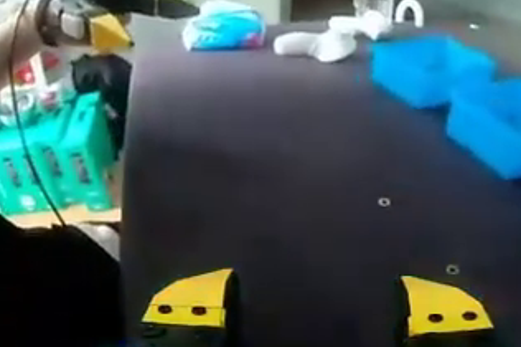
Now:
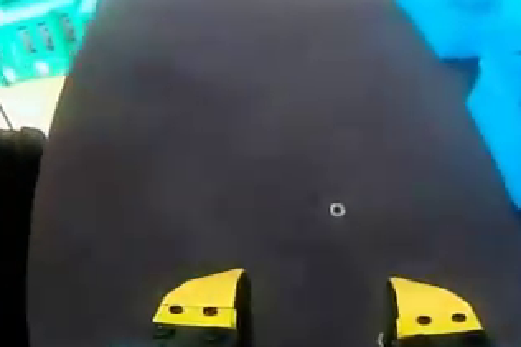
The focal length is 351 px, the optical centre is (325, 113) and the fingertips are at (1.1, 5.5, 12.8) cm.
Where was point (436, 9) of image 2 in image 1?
[406, 73]
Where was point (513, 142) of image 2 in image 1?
[491, 137]
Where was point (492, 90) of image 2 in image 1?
[463, 109]
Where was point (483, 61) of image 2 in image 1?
[452, 98]
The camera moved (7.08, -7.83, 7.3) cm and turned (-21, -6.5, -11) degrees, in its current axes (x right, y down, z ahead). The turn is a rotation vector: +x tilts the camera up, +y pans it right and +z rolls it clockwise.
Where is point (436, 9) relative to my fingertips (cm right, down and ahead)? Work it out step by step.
Match in image 1: (406, 73)
Lens distortion: too large to triangulate
Depth ~ 30.6 cm
Right of the camera ~ 10.3 cm
Down from the camera ~ -9.8 cm
From the fingertips = (right, down, depth) - fingertips = (10.3, -9.8, 30.6) - (1.1, 5.5, 12.8) = (9.2, -15.3, 17.8) cm
Between the fingers? no
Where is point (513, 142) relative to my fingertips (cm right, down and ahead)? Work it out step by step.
Match in image 1: (491, 137)
Lens distortion: large, but it has little effect on this depth
Corrected for the turn = (491, 137) rotated by (21, 6.5, 11) degrees = (553, 42)
Disparity in y = 42 - 142 = -100 px
Pixels from centre = 42 - 113 = -71 px
Depth = (focal length * move down - pixels from centre * move ahead) / disparity = (351 * (-7.83) - (-71) * 7.3) / (-100) = (-2748.33 - (-518.3)) / (-100) = -2230.03 / (-100) = 22.3 cm
Right of the camera ~ 13.4 cm
Down from the camera ~ 2.1 cm
From the fingertips = (right, down, depth) - fingertips = (13.4, 2.1, 22.3) - (1.1, 5.5, 12.8) = (12.3, -3.4, 9.5) cm
Between the fingers? no
